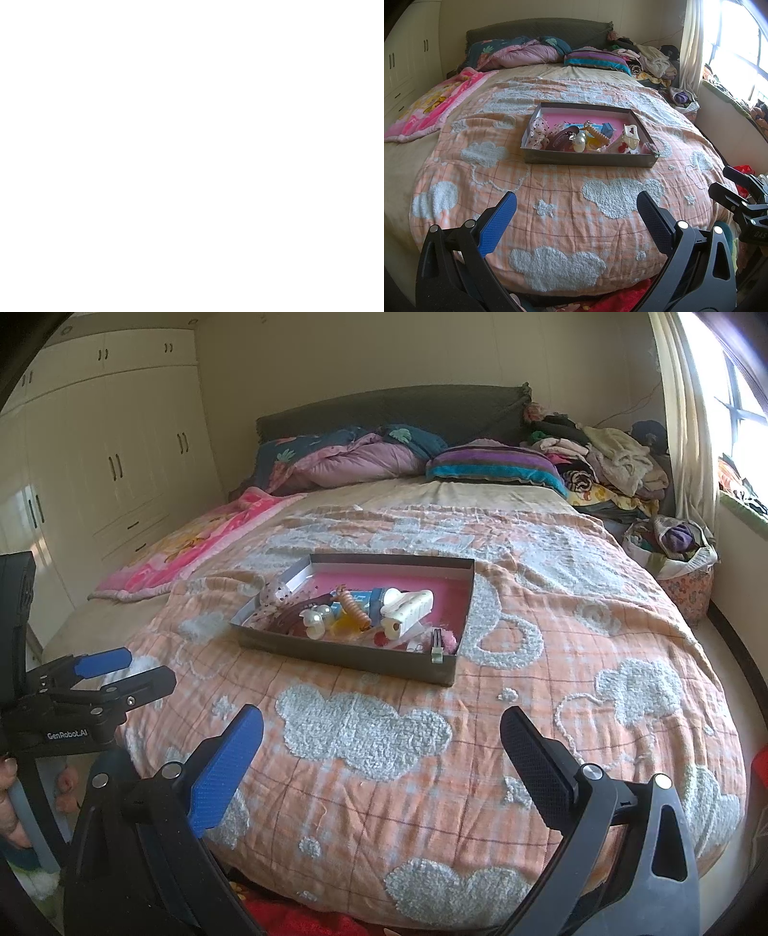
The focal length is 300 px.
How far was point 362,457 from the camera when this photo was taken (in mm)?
1283

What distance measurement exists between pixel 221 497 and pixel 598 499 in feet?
10.660

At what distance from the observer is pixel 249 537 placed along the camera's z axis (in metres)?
0.851

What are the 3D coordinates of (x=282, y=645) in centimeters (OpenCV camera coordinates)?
(-12.1, 2.3, 34.5)

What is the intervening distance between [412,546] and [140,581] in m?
0.846

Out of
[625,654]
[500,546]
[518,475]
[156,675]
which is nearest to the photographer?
[156,675]

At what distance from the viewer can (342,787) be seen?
224mm

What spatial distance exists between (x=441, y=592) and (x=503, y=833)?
0.334 meters

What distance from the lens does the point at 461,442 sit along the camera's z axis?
5.545ft

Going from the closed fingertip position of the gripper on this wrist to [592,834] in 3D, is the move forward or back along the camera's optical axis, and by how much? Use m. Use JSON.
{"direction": "back", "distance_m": 0.089}

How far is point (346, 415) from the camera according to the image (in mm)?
1789

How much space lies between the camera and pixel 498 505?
2.691ft

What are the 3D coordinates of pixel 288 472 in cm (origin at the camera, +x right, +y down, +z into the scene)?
(-46.1, -76.9, 127.1)

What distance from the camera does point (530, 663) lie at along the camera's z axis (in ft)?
0.958

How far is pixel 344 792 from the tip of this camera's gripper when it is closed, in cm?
14.1

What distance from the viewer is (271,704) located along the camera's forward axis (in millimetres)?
299

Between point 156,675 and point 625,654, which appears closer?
point 156,675

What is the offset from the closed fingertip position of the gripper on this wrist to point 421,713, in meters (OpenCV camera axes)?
(0.037, 0.046, 0.145)

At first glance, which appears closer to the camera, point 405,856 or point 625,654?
point 405,856

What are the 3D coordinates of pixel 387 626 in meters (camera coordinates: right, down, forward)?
(0.006, -0.001, 0.300)

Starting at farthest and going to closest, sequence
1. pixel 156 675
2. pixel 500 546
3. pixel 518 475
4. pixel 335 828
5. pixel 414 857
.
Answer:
pixel 518 475 > pixel 500 546 > pixel 335 828 > pixel 414 857 > pixel 156 675

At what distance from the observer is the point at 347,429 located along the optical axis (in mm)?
1355

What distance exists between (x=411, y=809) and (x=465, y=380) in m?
2.462

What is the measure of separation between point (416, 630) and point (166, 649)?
1.364 feet

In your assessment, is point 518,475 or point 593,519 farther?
point 518,475

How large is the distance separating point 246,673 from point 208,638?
0.130 m

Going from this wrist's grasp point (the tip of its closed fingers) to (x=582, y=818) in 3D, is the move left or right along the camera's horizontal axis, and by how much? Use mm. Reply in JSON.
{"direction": "right", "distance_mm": 46}
